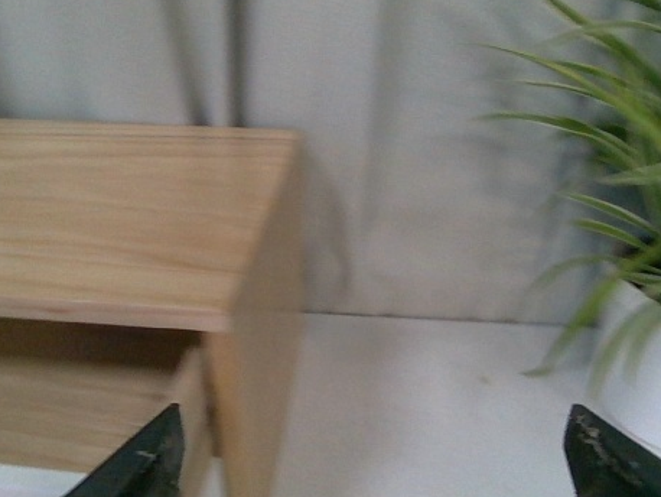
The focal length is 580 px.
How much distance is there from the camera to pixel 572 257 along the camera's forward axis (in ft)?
1.807

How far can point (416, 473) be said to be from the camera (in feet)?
1.444

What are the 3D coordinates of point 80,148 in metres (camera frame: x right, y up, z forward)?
(-0.194, 0.077, 0.444)

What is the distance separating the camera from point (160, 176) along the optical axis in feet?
1.292

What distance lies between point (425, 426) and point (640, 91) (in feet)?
0.998

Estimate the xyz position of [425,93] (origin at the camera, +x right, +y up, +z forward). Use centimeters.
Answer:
(7.9, 13.0, 49.6)

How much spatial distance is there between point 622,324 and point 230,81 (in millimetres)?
357

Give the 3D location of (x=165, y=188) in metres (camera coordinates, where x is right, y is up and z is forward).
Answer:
(-0.108, 0.039, 0.375)

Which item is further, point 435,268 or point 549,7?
point 435,268

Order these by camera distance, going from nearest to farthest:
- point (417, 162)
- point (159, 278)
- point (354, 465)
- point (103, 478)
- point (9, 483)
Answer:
point (103, 478)
point (9, 483)
point (159, 278)
point (354, 465)
point (417, 162)

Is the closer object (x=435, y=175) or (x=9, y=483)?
(x=9, y=483)

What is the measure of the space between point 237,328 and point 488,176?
0.335 m

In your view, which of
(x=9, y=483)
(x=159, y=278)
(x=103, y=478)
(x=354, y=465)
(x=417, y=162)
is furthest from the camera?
(x=417, y=162)

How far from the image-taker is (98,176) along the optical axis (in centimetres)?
39.1

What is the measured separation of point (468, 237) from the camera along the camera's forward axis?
56.1cm

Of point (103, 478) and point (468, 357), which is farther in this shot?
point (468, 357)

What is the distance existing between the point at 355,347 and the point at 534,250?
198 millimetres

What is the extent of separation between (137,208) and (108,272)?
0.080 meters

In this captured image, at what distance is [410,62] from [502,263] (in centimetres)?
21.6

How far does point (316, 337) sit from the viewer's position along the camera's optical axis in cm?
58.7

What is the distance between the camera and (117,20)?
18.16 inches

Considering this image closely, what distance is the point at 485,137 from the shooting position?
0.510 meters

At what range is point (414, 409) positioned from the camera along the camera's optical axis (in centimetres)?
50.0
